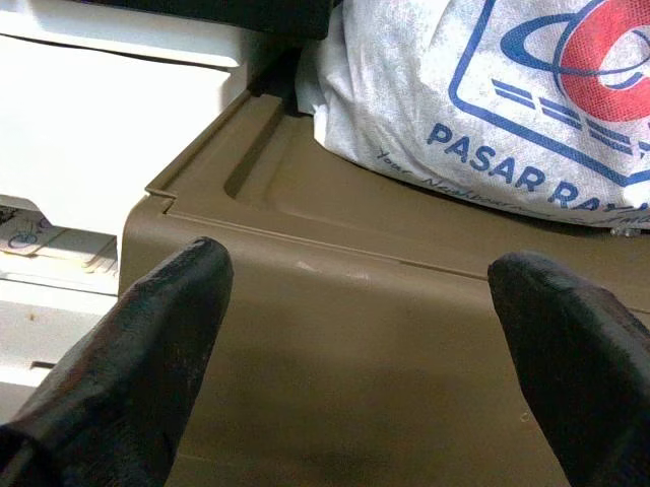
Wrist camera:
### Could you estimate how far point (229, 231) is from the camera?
Point (229, 231) has a depth from the camera of 6.5 in.

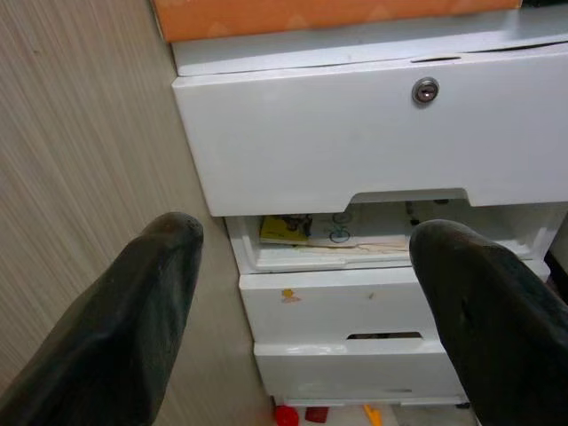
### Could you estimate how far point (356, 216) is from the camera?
Point (356, 216) has a depth from the camera of 20.2 in.

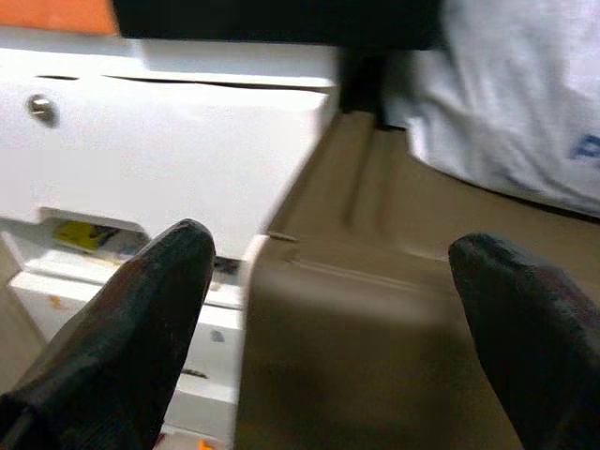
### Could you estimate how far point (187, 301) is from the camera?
Point (187, 301) has a depth from the camera of 3.2 in.

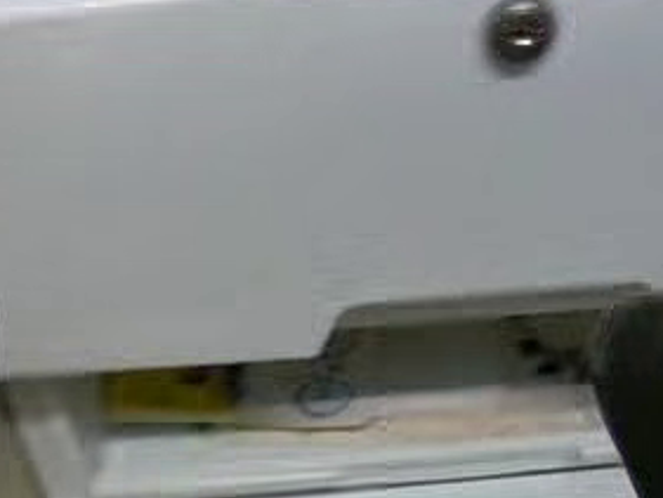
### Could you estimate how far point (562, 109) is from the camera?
Point (562, 109) has a depth from the camera of 11.9 in.

